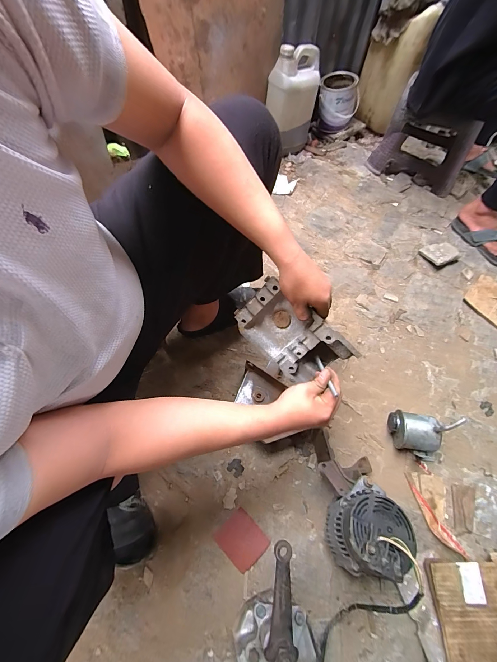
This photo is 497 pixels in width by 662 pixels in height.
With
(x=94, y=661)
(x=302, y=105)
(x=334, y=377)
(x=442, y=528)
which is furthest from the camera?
(x=302, y=105)

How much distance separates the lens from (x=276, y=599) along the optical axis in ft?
1.456

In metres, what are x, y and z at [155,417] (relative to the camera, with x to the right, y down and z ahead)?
(-0.134, 0.125, 0.404)

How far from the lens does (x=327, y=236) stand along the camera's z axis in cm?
96.3

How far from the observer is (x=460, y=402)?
2.480 feet

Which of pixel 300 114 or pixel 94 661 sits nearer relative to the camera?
pixel 94 661

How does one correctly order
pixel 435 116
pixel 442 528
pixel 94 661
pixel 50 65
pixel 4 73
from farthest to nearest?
pixel 435 116 → pixel 442 528 → pixel 94 661 → pixel 50 65 → pixel 4 73

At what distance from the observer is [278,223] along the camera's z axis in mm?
402

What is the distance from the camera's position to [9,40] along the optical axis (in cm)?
17.3

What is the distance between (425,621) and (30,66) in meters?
0.965

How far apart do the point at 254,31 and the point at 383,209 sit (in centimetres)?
68.2

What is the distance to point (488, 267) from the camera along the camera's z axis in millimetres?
917

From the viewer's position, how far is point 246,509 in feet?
2.129

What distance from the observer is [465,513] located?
25.53 inches

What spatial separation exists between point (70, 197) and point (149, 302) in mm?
291

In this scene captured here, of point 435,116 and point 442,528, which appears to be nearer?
point 442,528

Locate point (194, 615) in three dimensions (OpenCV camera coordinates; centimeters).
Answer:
(-11.0, 58.1, 56.9)

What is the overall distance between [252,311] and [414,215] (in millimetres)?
856

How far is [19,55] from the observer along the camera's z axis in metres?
0.182

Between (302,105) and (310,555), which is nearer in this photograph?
(310,555)

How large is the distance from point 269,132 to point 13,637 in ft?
2.163

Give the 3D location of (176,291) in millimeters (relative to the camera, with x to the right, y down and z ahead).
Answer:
(-146, -81, 568)

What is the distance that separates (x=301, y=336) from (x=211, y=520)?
1.530 ft
